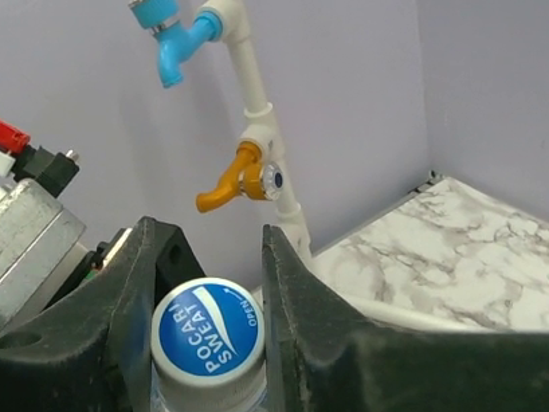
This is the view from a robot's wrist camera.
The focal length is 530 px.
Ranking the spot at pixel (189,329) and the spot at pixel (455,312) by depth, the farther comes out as the spot at pixel (455,312).
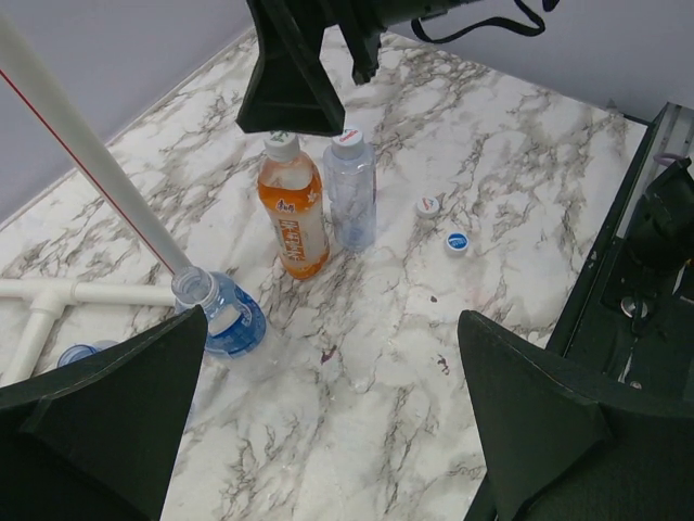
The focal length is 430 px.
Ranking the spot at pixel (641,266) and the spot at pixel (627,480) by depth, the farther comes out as the spot at pixel (641,266).
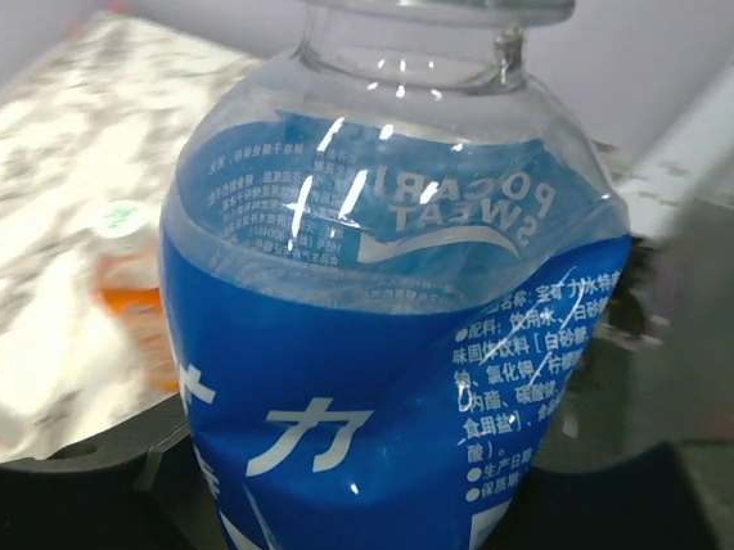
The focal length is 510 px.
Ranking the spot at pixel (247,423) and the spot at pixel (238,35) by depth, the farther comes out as the spot at pixel (238,35).
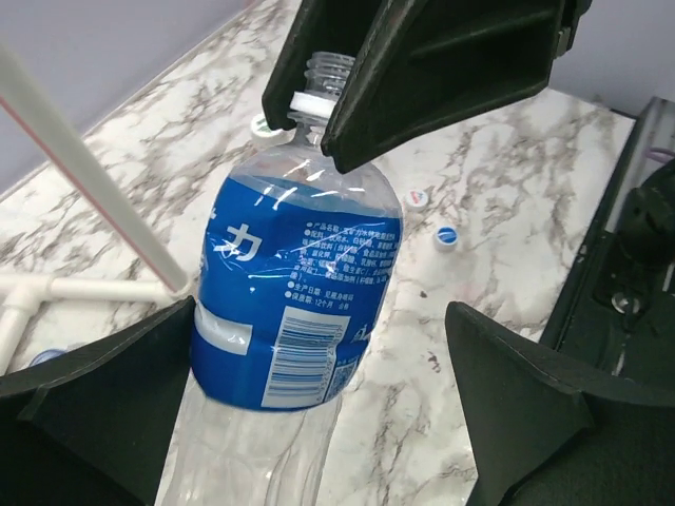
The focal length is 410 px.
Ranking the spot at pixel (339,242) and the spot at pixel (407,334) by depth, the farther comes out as the spot at pixel (407,334).
